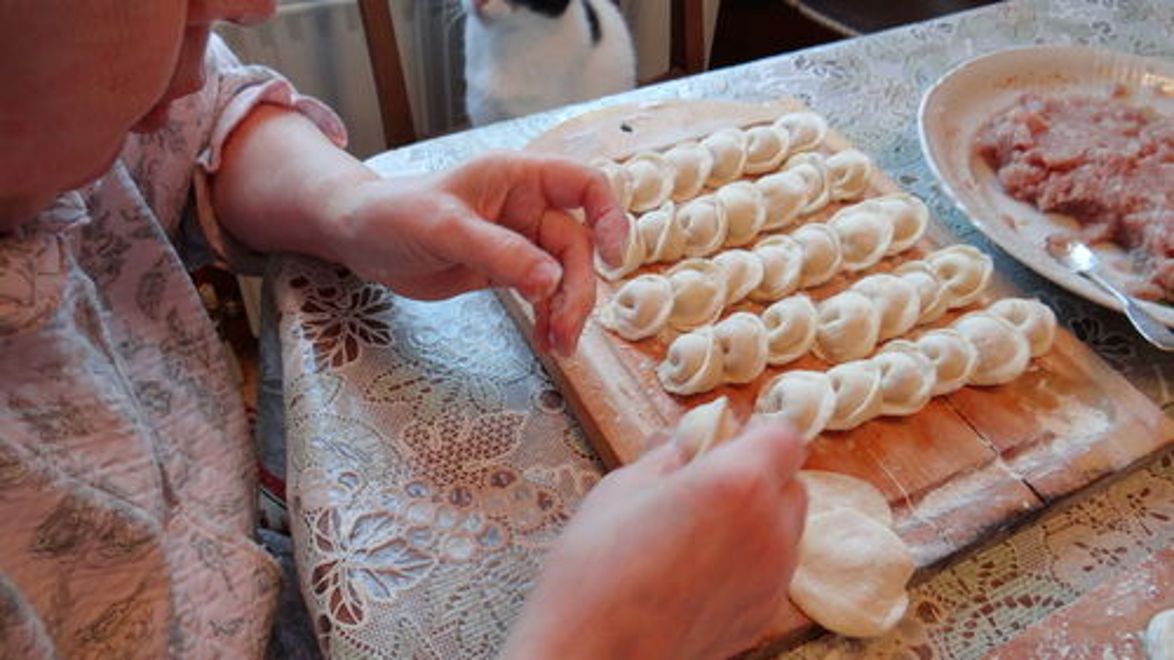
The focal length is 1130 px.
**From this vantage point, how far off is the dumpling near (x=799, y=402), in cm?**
58.6 cm

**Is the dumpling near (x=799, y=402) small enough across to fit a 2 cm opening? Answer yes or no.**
No

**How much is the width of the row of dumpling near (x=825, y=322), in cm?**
4.1 cm

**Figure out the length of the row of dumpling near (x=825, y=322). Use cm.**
19.5 cm

